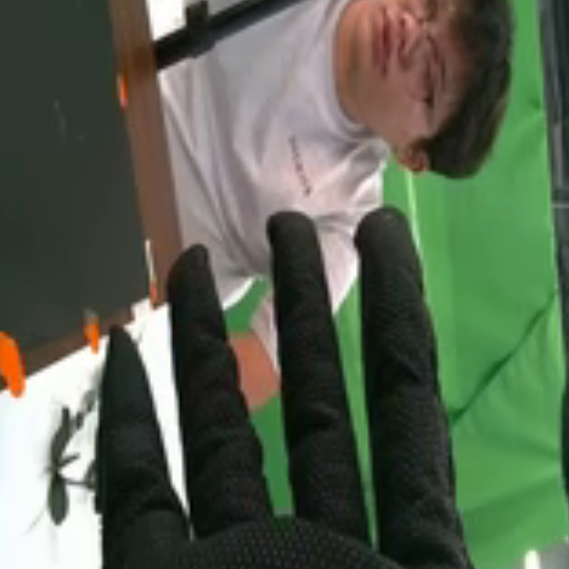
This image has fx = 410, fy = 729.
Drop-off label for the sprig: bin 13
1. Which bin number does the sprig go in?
Bin 13
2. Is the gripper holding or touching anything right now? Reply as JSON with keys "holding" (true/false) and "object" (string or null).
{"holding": false, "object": null}
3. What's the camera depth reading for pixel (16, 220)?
Roughly 22.6 cm from the viewpoint.
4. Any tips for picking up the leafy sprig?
Grip the stem lightly, don't crush the leaves.
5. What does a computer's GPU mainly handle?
Graphics and parallel computation
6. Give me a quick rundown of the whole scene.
Black textured fingers reach up from the bottom of the frame, with a person in a white shirt and glasses behind them. A green backdrop fills the right side. On the left there's a dark panel with a brown edge and orange bits along it, plus a dark leafy sprig on a white surface.
